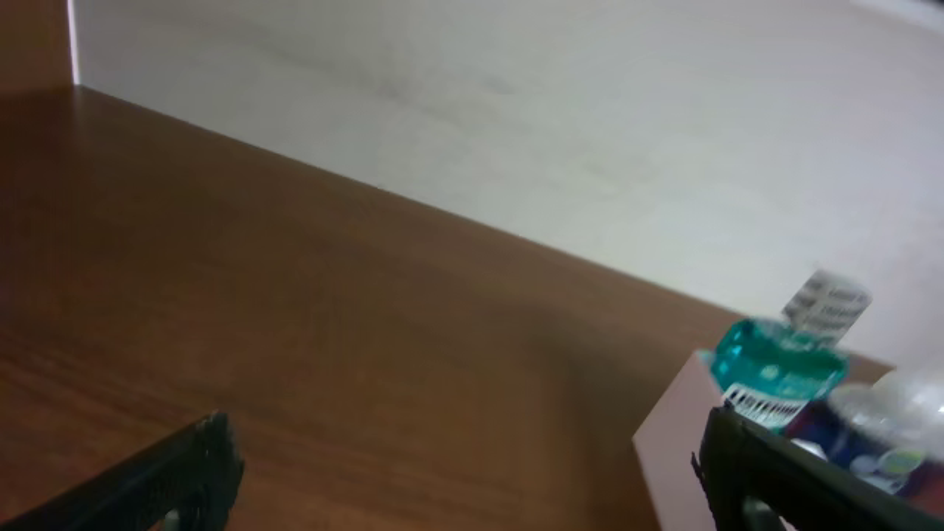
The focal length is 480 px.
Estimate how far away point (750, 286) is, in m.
0.640
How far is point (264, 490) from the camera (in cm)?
24.9
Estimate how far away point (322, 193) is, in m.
0.565
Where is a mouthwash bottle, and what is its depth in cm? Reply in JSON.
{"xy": [778, 366], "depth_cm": 28.5}
